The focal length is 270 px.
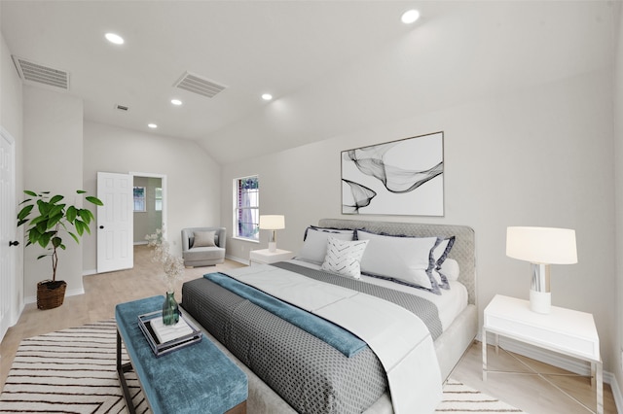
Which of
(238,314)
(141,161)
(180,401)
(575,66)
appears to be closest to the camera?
(180,401)

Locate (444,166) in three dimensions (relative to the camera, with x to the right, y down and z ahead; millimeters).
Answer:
(1383, -420, 2775)

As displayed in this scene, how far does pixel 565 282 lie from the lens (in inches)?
84.1

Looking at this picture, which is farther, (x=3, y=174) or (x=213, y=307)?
(x=3, y=174)

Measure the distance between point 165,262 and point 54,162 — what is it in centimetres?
337

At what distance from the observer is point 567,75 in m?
2.09

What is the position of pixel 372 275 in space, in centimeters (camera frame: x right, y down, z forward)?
(59, 67, 260)

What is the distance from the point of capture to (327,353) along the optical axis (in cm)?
129

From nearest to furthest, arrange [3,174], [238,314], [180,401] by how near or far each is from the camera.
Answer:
[180,401], [238,314], [3,174]

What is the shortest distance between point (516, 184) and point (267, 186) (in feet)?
12.5

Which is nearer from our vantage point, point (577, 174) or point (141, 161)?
point (577, 174)

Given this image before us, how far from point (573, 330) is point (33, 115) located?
585 centimetres

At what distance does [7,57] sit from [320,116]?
3290 mm

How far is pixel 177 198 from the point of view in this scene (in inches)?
236

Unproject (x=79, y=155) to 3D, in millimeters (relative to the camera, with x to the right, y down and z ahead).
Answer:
(-3261, -718, 3746)

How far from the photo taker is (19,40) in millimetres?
2488

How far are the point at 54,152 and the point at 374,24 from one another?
14.0 ft

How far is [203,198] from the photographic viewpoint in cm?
641

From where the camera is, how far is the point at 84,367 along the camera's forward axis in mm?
2107

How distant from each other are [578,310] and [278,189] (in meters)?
3.98

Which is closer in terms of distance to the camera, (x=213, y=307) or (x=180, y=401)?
(x=180, y=401)

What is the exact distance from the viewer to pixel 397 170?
313cm

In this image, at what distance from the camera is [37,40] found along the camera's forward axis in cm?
249
